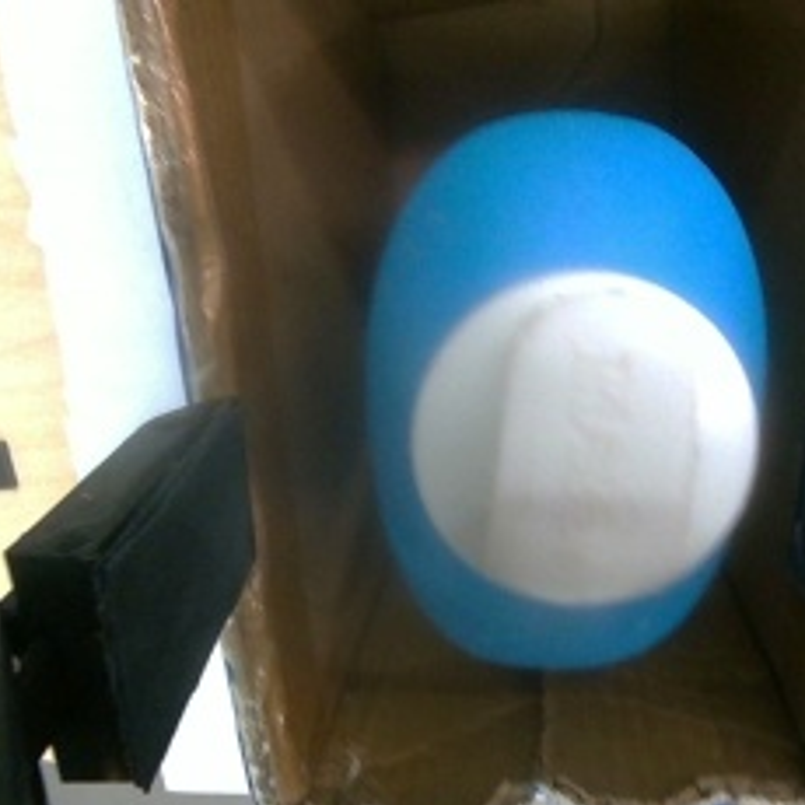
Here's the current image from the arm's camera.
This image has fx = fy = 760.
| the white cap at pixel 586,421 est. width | 3.4 centimeters |
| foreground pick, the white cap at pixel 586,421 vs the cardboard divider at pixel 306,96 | the white cap |
